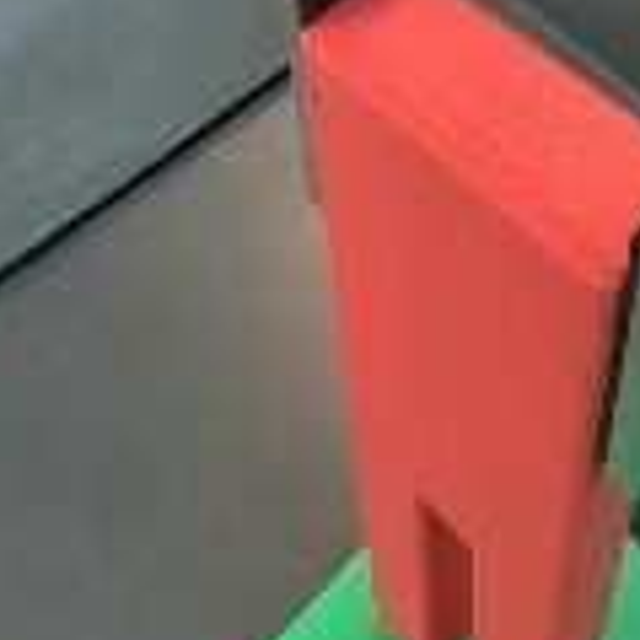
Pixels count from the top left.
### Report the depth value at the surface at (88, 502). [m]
0.347 metres

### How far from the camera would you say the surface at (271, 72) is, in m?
0.467 metres

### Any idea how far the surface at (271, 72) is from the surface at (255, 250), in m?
0.094 metres

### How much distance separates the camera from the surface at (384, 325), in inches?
6.1 inches

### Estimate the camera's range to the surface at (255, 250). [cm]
40.8 centimetres

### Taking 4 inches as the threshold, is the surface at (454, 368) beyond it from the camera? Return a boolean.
true

